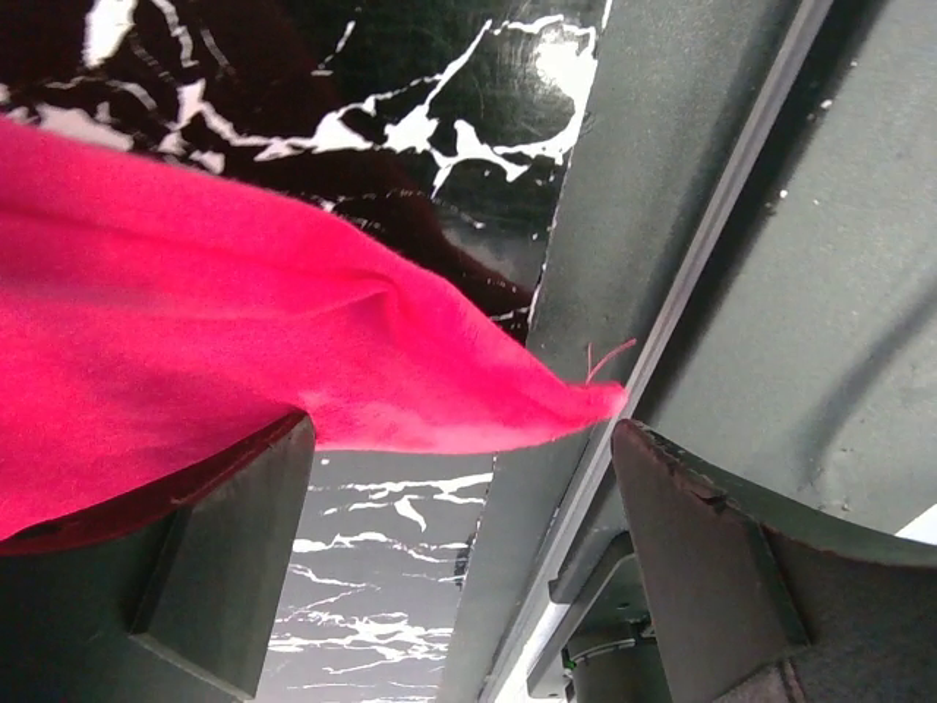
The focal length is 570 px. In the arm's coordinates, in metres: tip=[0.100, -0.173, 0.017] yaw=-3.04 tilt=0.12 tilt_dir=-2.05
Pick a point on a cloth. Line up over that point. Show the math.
Cloth: pixel (183, 306)
Spot straight below the gripper: (463, 430)
Offset right in the picture: about -0.057 m
Offset up in the picture: about 0.044 m
Picture right, in the arm's axes = (cos(yaw), sin(yaw)) = (cos(-3.04), sin(-3.04)) = (-0.995, -0.101)
Picture up, in the arm's axes = (-sin(yaw), cos(yaw)) = (0.101, -0.995)
Move = offset right * picture right + offset up * picture up = -0.057 * (-0.995, -0.101) + 0.044 * (0.101, -0.995) = (0.061, -0.038) m
Goal = tip + move = (0.100, -0.173) + (0.061, -0.038) = (0.161, -0.211) m
Distance to move = sqrt(0.061^2 + (-0.038)^2) = 0.072 m
Lined up before the move (within 0.02 m)? 0.072 >= 0.02, so no
